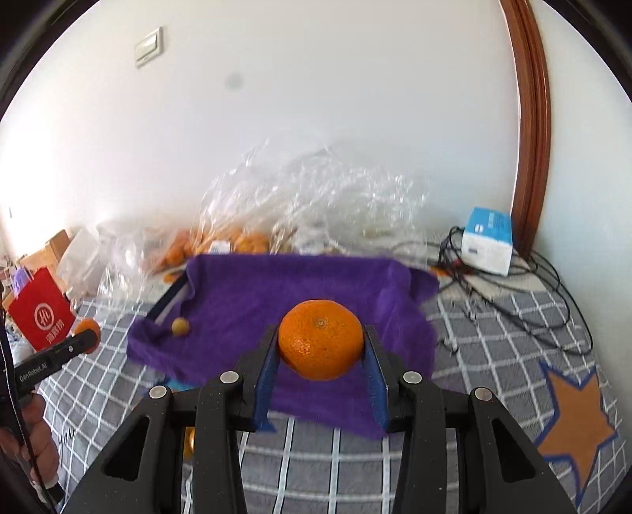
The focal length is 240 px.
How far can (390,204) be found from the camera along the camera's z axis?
372 millimetres

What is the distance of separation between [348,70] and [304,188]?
0.243 meters

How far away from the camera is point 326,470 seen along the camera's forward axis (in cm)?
15.1

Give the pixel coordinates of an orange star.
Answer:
[573, 411]

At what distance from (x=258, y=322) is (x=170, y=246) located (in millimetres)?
280

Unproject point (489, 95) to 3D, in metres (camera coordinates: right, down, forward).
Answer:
(0.333, -0.344, 0.299)

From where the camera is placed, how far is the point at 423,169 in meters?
0.411

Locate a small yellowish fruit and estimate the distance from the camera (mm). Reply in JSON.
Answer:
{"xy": [180, 327], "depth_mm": 276}

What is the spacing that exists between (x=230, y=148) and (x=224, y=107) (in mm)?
89

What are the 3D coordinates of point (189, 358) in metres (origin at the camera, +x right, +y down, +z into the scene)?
(-0.162, 0.108, 0.253)

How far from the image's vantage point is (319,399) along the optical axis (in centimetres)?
17.8

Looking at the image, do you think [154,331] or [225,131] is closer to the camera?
[154,331]

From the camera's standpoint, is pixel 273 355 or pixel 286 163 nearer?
pixel 273 355

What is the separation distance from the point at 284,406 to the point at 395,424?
0.159 metres

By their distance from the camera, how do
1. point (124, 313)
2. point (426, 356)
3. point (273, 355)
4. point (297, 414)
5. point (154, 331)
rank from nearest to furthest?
point (273, 355) → point (297, 414) → point (426, 356) → point (154, 331) → point (124, 313)

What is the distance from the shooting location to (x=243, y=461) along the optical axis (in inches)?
6.30

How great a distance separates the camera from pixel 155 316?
292mm

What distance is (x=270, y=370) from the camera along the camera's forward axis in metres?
0.086

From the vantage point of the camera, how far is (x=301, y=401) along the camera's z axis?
18.2 centimetres
